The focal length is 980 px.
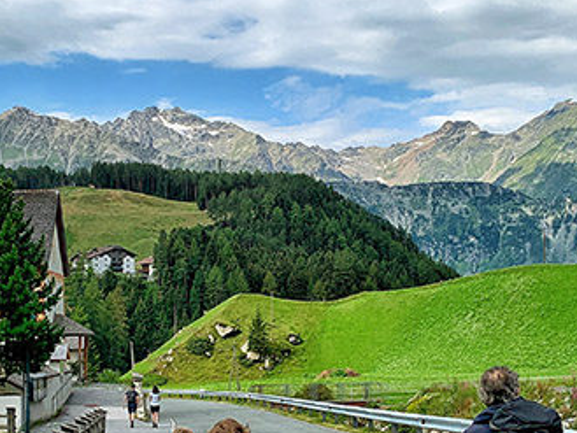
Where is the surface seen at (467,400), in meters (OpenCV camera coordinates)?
(5.37, 5.60, 29.65)

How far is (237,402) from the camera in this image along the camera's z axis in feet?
195

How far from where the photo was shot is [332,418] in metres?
38.2

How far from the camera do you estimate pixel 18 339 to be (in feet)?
115

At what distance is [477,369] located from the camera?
76.4 meters

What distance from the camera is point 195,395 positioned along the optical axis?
73.3 meters

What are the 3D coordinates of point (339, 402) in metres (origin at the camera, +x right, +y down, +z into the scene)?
(2.30, 8.56, 44.66)

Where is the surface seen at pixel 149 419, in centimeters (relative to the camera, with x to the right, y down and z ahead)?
(-575, 844, 3980)

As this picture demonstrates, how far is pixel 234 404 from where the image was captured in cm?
5830

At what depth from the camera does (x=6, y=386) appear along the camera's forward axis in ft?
102

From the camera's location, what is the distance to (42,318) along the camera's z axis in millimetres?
37836

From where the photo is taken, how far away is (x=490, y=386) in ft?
18.8
